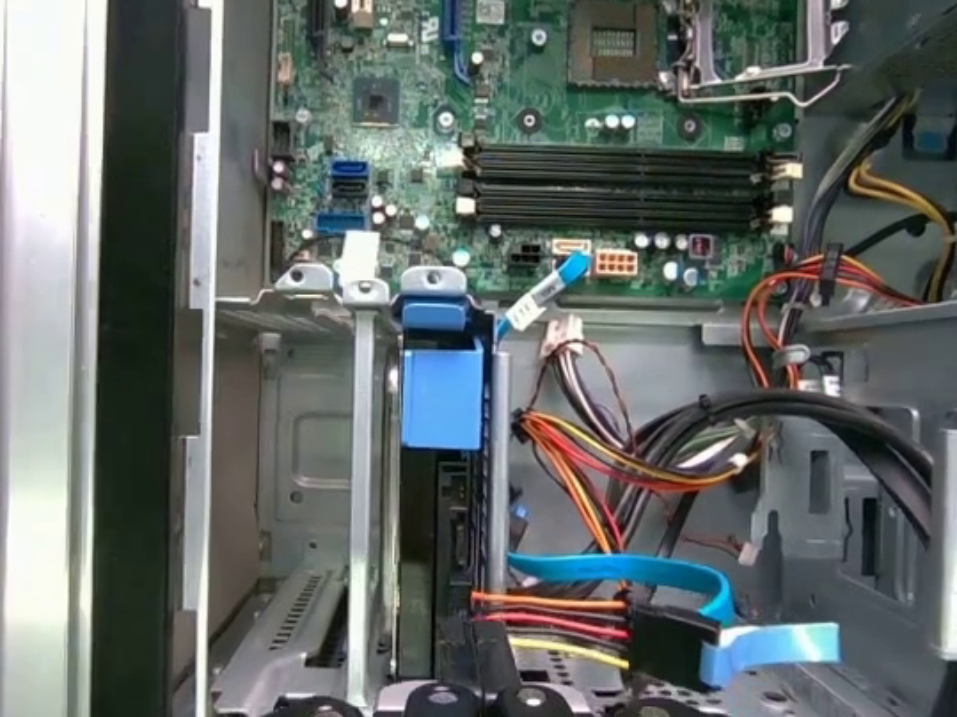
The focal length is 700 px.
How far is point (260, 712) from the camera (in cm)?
19.0
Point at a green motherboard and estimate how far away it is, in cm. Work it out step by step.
Pixel: (549, 63)
Edge pixels: (273, 113), (795, 120)
Size in pixels = √((795 - 273)² + (120 - 113)²) = 522 px
Physical size ≈ 24.5 cm
Distance from the camera = focal length × physical size / size in pixels = 700 × 24.5 / 522 = 32.9 cm
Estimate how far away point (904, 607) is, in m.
0.245
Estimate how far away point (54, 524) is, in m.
0.344
